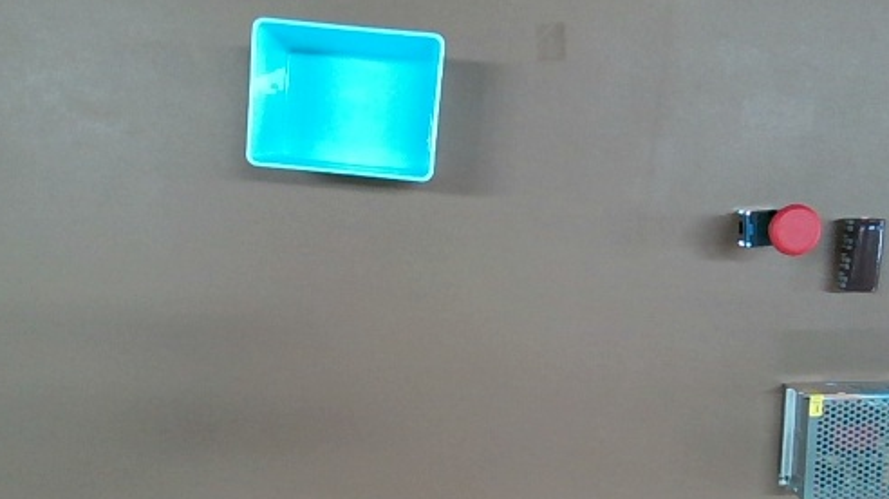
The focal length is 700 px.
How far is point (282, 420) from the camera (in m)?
0.640
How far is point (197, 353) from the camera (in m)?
0.631
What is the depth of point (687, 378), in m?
0.623
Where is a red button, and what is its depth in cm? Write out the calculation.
Position in the image: (795, 228)
Opposite edges: (768, 229), (821, 229)
Apparent size = 821 − 768 = 53 px
Physical size ≈ 4.1 cm
Depth = focal length × physical size ÷ apparent size = 700 × 4.1 ÷ 53 = 54.2 cm
